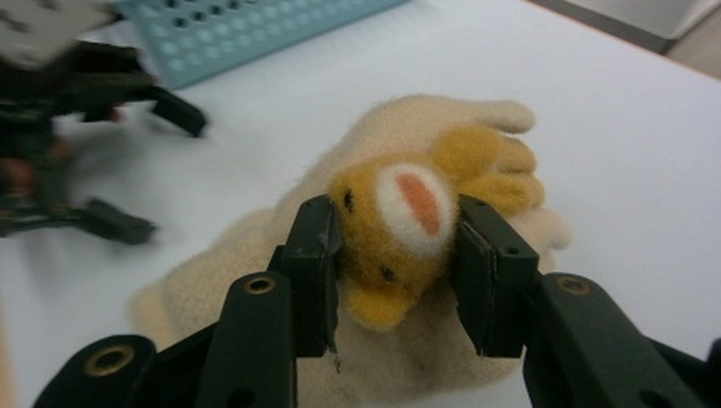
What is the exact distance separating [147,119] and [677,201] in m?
0.390

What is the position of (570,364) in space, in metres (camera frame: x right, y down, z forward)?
(0.032, 0.024, 0.056)

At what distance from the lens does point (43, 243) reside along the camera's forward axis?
0.766ft

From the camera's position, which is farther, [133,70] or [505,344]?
[133,70]

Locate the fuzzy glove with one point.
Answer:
(250,257)

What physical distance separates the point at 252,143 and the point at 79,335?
160 mm

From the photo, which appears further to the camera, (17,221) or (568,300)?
(17,221)

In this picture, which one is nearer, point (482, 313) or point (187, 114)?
point (482, 313)

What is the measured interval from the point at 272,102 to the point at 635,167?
27.4 cm

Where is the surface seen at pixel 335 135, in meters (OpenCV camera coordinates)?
(-0.018, -0.052, 0.282)

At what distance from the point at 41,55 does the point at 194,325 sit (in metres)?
0.194

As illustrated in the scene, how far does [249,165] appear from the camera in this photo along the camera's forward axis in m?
0.268

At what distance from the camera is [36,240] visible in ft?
0.772

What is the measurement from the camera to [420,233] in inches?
3.46

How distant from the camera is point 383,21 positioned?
0.376m

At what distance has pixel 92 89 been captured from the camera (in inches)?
8.91

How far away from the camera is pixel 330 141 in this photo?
279mm

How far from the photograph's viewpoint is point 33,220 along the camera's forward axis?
0.186 metres
